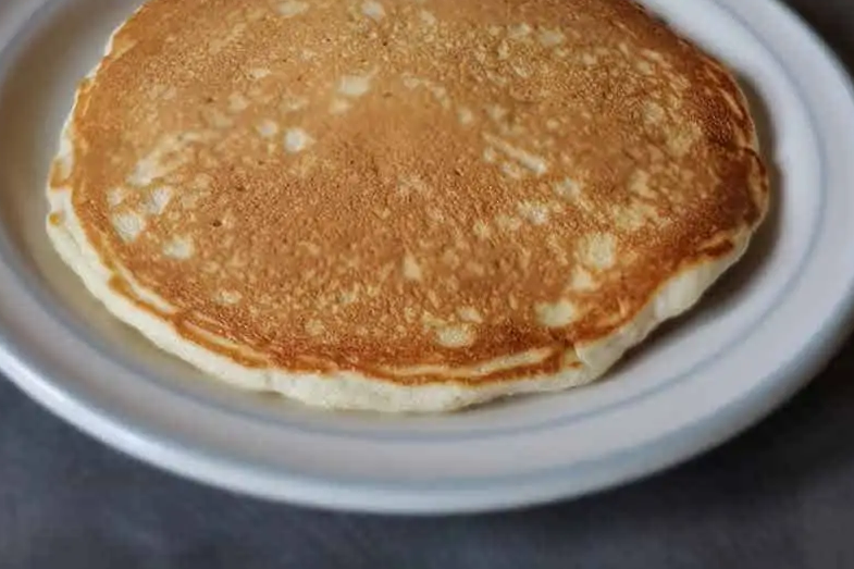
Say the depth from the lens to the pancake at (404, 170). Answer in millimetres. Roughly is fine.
Roughly 420 mm.

